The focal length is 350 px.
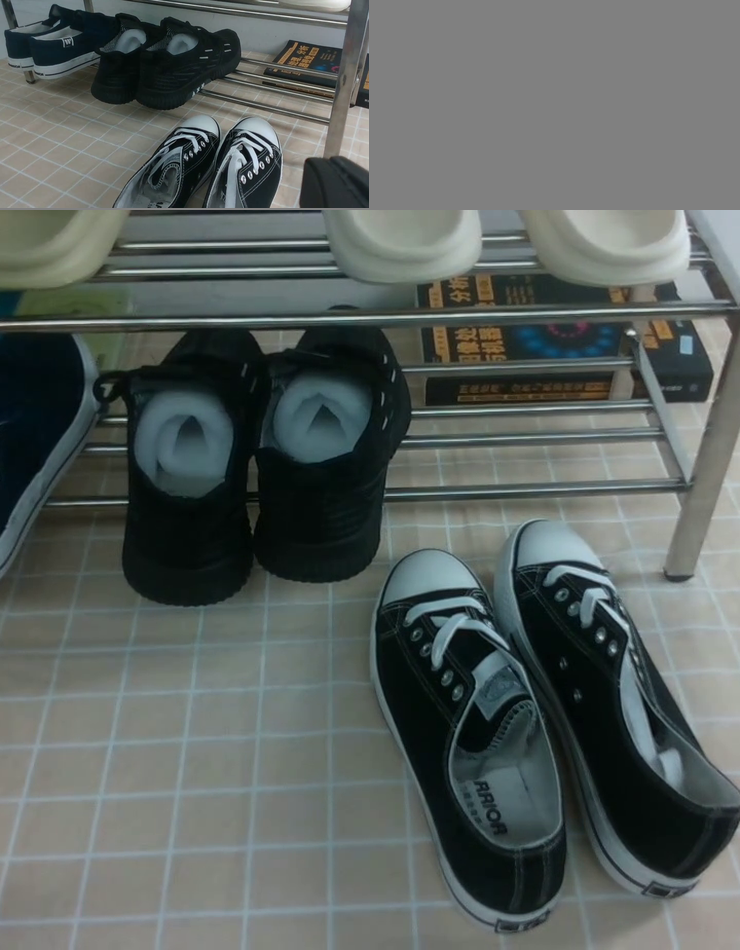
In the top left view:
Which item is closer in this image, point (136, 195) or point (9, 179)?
point (136, 195)

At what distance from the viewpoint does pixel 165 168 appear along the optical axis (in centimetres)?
42.3

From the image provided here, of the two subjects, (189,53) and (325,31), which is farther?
(325,31)

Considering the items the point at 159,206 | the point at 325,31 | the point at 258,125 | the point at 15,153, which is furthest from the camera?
the point at 325,31

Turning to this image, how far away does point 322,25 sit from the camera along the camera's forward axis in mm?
452

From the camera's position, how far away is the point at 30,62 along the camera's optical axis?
26.51 inches

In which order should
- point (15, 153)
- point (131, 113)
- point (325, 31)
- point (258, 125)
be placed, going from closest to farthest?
point (258, 125) → point (15, 153) → point (131, 113) → point (325, 31)

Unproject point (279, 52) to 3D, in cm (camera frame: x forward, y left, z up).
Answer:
(92.8, -25.6, 13.9)

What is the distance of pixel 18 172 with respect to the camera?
1.781ft

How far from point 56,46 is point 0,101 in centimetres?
20.8

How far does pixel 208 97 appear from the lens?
0.725m

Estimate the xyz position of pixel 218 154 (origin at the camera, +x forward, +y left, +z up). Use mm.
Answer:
(483, -47, -70)

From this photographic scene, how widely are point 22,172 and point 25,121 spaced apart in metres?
0.157

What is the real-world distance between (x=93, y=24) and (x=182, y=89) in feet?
0.839

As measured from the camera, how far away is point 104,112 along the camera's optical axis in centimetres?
69.0

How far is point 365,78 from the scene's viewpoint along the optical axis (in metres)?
0.721

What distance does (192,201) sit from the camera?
1.558ft

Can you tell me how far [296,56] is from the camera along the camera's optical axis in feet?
2.725

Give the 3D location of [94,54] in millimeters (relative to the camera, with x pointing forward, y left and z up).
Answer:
(705, 182, 99)

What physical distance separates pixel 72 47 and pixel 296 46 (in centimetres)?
54.0

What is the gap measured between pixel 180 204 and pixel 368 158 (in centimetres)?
33.0

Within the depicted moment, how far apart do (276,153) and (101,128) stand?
0.324 meters
